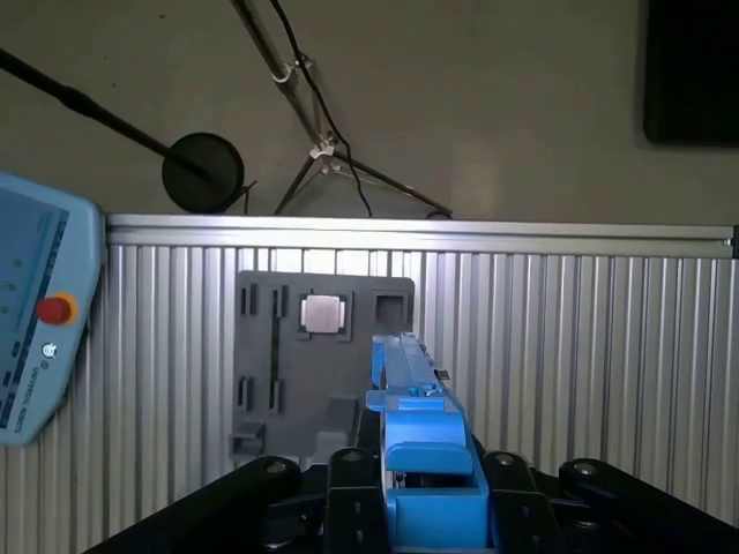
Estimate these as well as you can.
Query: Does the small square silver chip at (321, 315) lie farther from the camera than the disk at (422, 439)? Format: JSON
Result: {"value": true}
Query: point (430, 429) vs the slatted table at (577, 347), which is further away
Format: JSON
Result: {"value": "slatted table at (577, 347)"}
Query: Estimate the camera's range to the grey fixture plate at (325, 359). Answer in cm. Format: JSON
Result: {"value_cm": 53.0}
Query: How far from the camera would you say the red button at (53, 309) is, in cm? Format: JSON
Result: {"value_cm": 48.1}
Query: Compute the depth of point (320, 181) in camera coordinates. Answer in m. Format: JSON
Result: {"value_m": 1.302}
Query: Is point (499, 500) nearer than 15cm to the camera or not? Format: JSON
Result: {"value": true}
